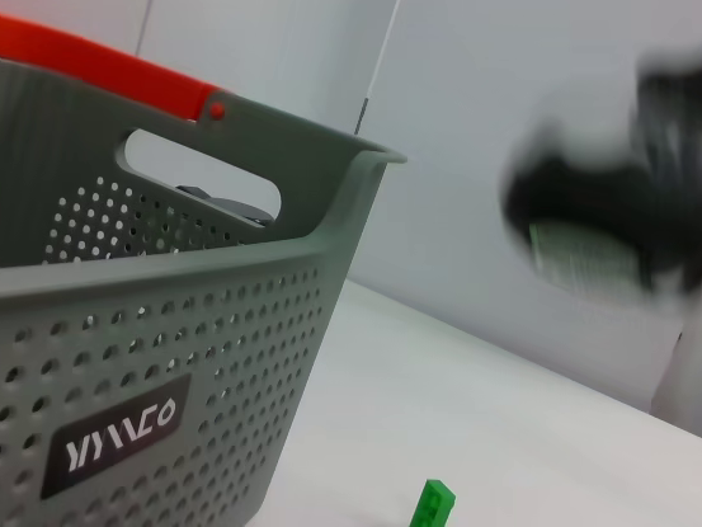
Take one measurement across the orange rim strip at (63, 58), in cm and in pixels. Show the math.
Real span ≈ 2.3 cm
Endpoints: (59, 73), (70, 35)
Span in the image = √((70 - 59)² + (73 - 35)²) = 40 px
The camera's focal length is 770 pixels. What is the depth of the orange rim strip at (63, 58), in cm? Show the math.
Distance from the camera = focal length × real span / span in the image = 770 × 2.3 / 40 = 44.3 cm
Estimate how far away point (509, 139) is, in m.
0.806
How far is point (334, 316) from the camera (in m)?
0.739
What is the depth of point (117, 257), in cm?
44.7
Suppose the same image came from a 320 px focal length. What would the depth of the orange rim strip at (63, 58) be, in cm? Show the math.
Distance from the camera = focal length × real span / span in the image = 320 × 2.3 / 40 = 18.4 cm
